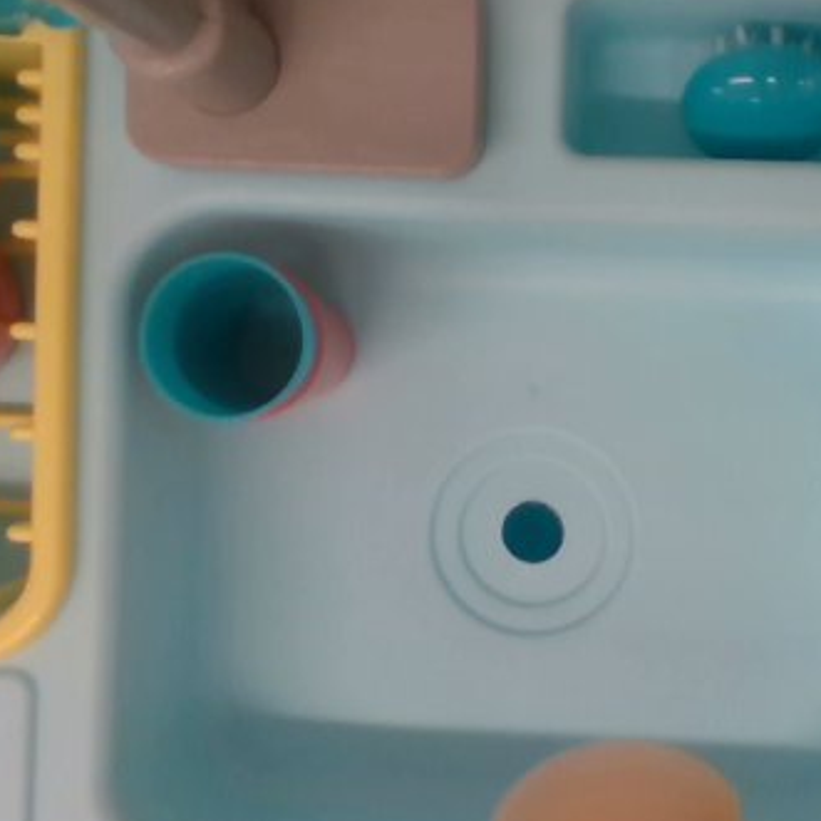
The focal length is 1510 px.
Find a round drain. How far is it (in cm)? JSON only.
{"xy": [532, 512], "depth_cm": 43.8}
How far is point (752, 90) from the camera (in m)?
0.38
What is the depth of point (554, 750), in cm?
43.9
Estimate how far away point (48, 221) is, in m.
0.37
